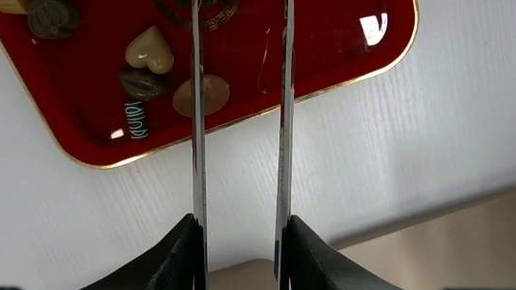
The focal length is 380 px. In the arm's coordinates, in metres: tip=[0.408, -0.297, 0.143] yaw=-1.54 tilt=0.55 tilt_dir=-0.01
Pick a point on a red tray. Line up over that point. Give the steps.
Red tray: pixel (344, 5)
Spot straight below the gripper: (238, 148)
Gap right in the image ≈ 0.067 m
Gap up in the image ≈ 0.094 m
Image right, in the arm's axes = (cos(yaw), sin(yaw)) = (cos(-1.54), sin(-1.54)) = (0.031, -1.000)
Image up, in the arm's axes = (-sin(yaw), cos(yaw)) = (1.000, 0.031)
Move = gap right × image right + gap up × image up = 0.067 × (0.031, -1.000) + 0.094 × (1.000, 0.031) = (0.096, -0.064) m
New position = tip + move = (0.408, -0.297) + (0.096, -0.064) = (0.504, -0.361) m
Distance to move = √(0.096² + (-0.064)²) = 0.115 m
Lined up before moving (within 0.02 m)? 0.115 ≥ 0.02, so no
